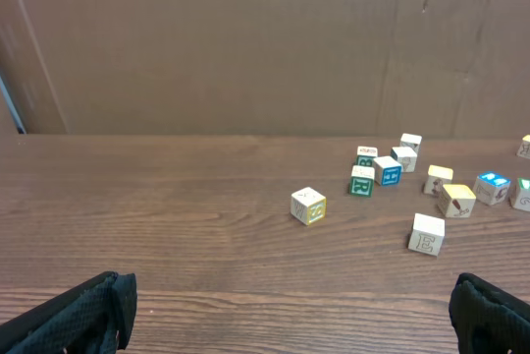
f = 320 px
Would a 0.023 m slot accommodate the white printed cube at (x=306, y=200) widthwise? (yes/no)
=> no
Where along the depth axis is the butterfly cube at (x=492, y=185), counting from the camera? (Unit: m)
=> approximately 0.409 m
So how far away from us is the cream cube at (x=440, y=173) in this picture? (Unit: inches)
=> approximately 17.0 in
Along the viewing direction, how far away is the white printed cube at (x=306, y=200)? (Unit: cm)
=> approximately 38.0 cm
